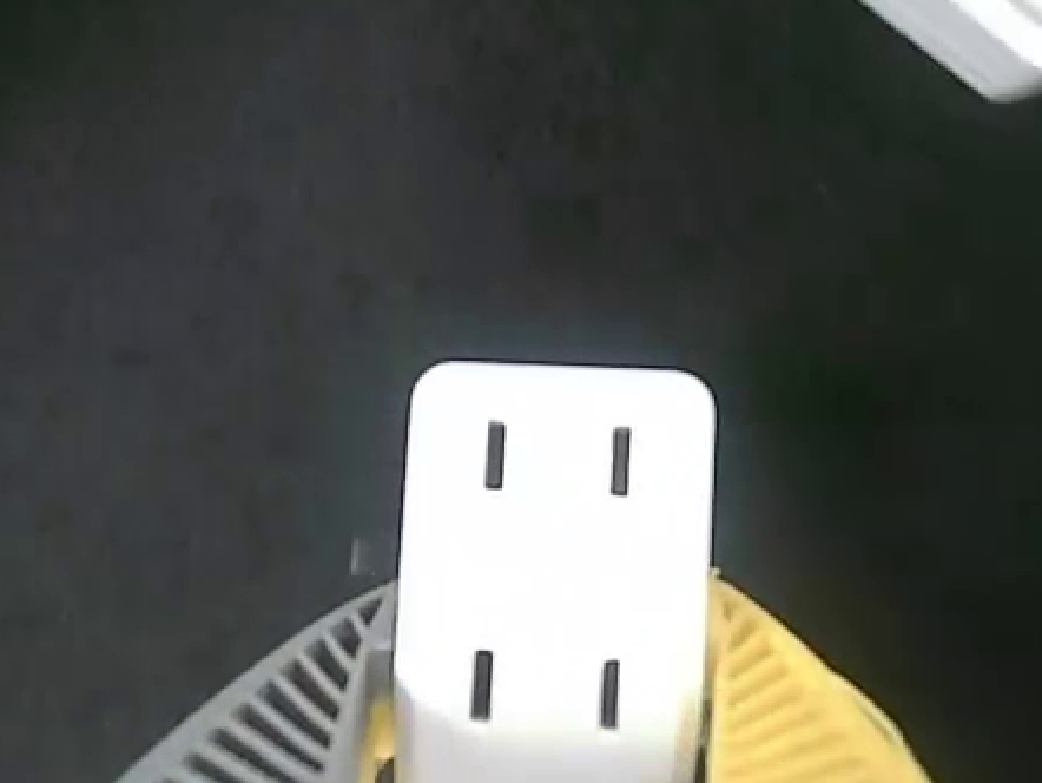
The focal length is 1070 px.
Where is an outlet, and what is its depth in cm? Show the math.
Location: (559, 484)
Edges: (399, 609), (703, 625)
Apparent span = √((703 - 399)² + (625 - 609)²) = 304 px
Real span ≈ 3.1 cm
Distance from the camera = focal length × real span / apparent span = 1070 × 3.1 / 304 = 10.9 cm
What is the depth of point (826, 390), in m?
0.139
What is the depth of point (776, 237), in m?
0.135
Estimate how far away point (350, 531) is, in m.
0.149
